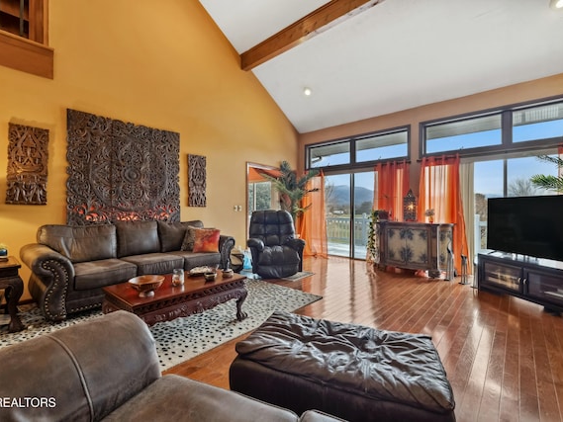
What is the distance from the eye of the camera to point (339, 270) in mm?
5006

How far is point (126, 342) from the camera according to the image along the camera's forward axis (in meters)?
1.06

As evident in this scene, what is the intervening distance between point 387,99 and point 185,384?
221 inches

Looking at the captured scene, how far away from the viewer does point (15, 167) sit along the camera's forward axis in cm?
314

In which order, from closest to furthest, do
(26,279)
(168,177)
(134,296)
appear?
1. (134,296)
2. (26,279)
3. (168,177)

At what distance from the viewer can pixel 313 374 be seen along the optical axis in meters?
1.23

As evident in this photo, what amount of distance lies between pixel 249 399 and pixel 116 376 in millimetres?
491

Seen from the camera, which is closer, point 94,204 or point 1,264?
point 1,264

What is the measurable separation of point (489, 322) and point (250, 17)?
5.48 meters

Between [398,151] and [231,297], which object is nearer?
[231,297]

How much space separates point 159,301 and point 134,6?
4420mm

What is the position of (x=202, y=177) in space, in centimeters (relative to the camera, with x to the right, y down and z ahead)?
(-146, -62, 492)

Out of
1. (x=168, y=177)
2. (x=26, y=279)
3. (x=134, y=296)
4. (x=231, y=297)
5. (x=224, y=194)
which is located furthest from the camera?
(x=224, y=194)

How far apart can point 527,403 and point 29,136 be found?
520cm

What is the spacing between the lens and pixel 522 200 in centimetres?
334

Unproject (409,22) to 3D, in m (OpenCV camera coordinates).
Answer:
(1.83, -2.70, 3.81)

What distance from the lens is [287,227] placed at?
15.9 feet

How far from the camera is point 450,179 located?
4683mm

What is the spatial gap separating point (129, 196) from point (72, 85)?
5.22 ft

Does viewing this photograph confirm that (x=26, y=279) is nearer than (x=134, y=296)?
No

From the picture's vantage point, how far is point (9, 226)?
314 centimetres

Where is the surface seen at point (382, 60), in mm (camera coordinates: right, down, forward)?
(1711, -2551, 4521)

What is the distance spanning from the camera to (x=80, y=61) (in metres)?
3.60
